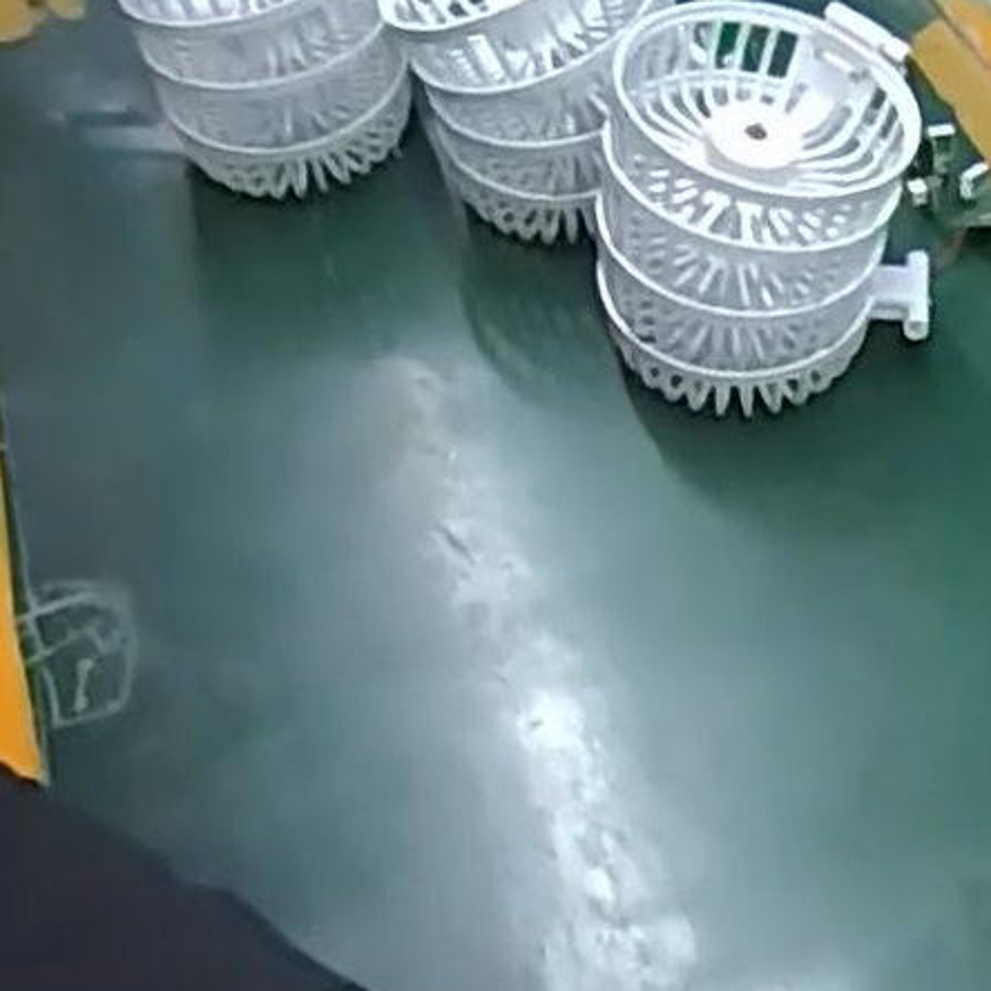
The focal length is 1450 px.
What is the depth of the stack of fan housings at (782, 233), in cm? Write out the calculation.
Edges: (761, 1), (761, 413)
Real size ≈ 13.1 cm
Size in pixels = 413 - 1 = 412 px
Depth = focal length × real size / size in pixels = 1450 × 13.1 / 412 = 46.1 cm
